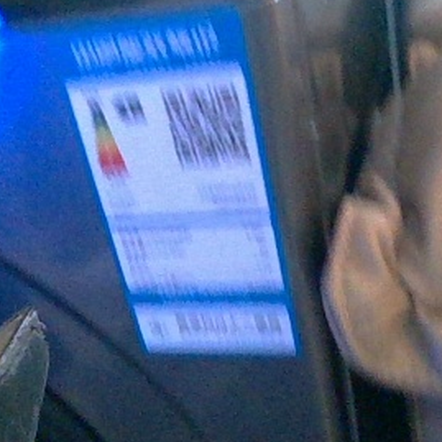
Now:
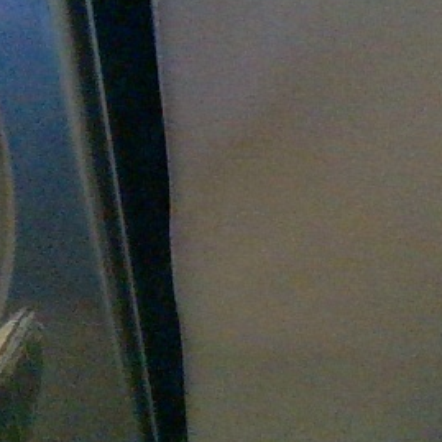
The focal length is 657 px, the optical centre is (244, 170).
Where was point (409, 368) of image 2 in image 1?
out of view
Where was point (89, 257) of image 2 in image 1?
out of view
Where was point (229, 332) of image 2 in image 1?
out of view
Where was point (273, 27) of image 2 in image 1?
out of view
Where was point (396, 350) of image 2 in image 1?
out of view
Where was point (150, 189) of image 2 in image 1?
out of view
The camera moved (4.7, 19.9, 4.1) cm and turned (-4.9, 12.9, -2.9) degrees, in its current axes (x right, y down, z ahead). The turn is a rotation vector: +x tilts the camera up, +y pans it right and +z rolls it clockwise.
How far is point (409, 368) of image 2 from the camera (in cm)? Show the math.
In image 1: out of view, so can't triangulate
Estimated depth ≈ 38.6 cm
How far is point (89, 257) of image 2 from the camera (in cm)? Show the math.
In image 1: out of view, so can't triangulate
Estimated depth ≈ 34.2 cm
